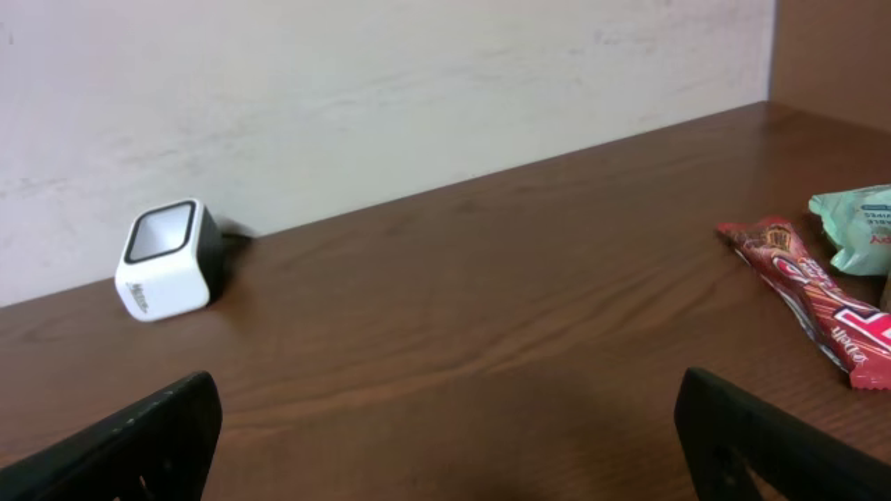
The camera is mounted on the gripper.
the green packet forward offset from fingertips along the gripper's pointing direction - 23.1 centimetres.
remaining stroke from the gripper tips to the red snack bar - 18.2 centimetres.
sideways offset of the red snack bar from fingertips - 24.4 centimetres to the right.
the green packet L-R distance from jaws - 30.2 centimetres to the right.
